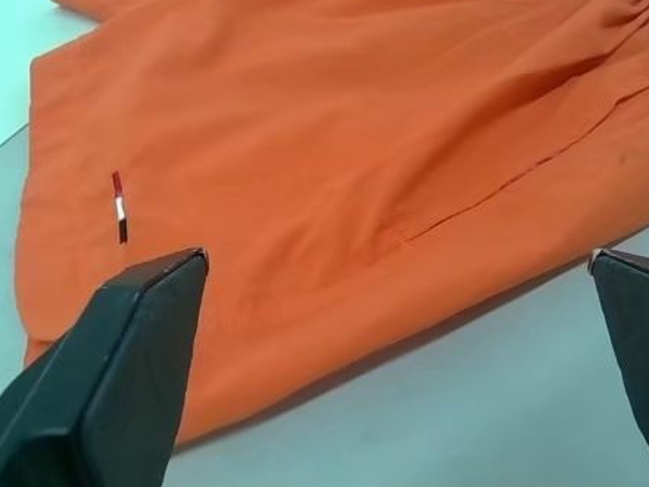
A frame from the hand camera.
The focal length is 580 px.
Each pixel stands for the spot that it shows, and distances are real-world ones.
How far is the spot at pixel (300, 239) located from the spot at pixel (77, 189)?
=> 0.107 meters.
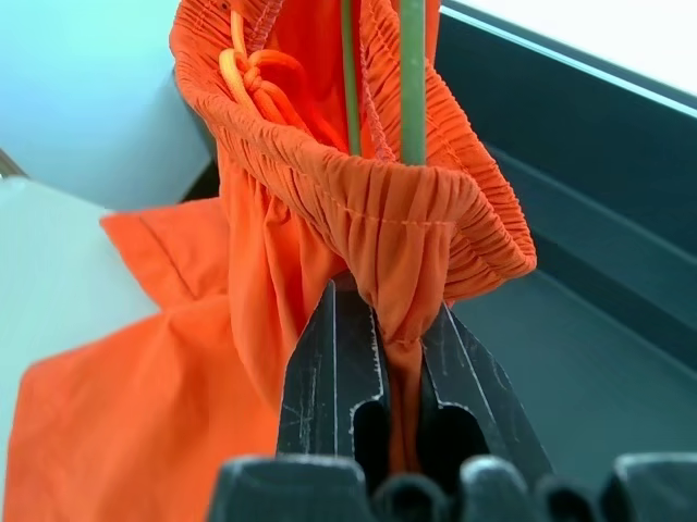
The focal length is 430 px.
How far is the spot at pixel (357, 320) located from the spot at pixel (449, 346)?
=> 0.014 meters.
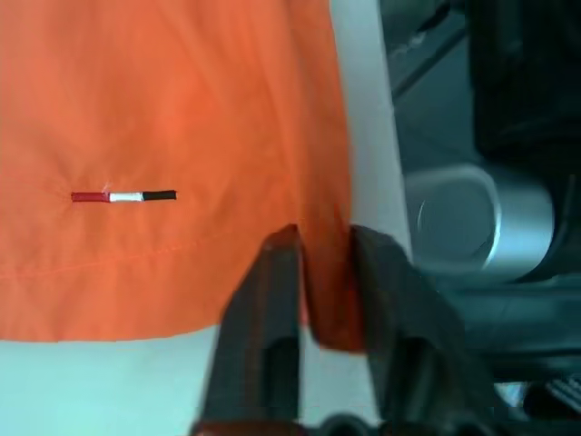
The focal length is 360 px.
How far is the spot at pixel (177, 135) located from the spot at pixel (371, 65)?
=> 0.084 meters.
